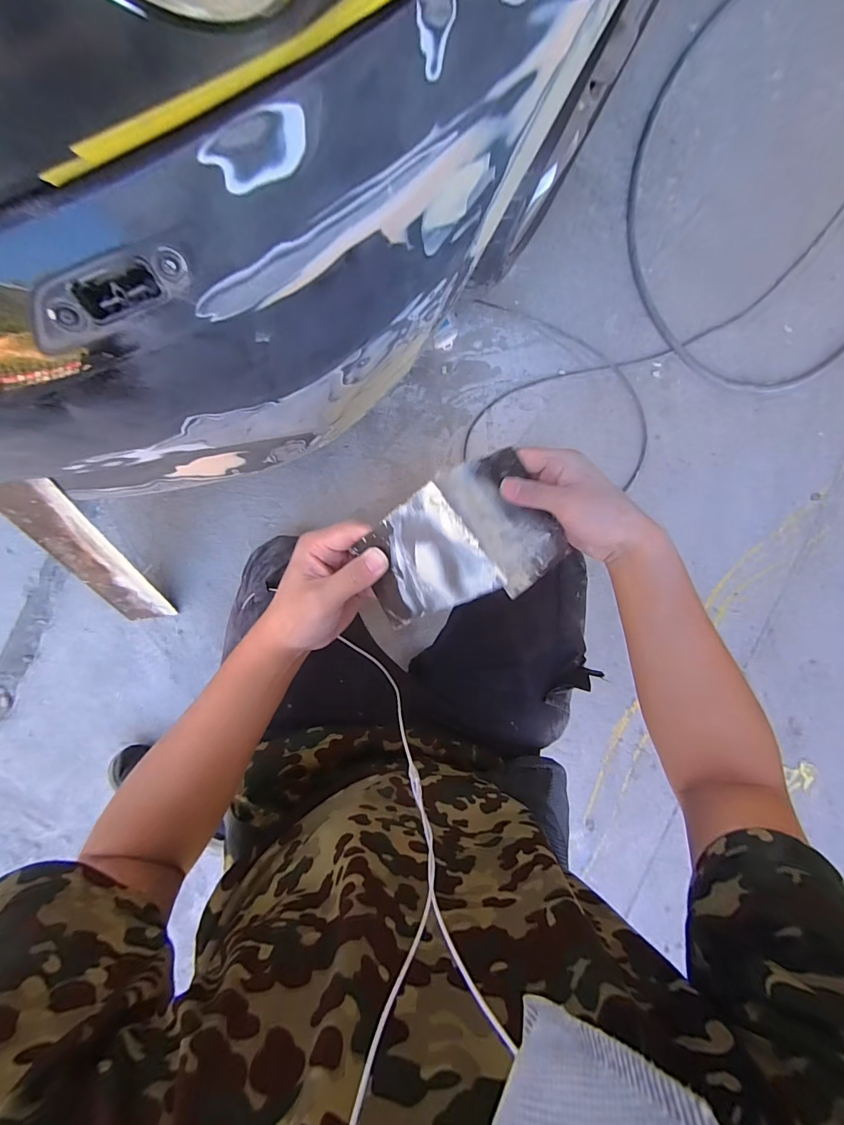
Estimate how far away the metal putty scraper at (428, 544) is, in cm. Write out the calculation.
Edges: (420, 488), (492, 592)
Real span ≈ 8.7 cm
Span in pixels = √((492 − 420)² + (592 − 488)²) = 126 px
Focal length ≈ 430 px
Depth = focal length × real span / span in pixels = 430 × 8.7 / 126 = 29.7 cm
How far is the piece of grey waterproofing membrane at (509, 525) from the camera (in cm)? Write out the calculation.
Edges: (469, 461), (544, 575)
Real span ≈ 12.2 cm
Span in pixels = √((544 − 469)² + (575 − 461)²) = 136 px
Depth = focal length × real span / span in pixels = 430 × 12.2 / 136 = 38.6 cm
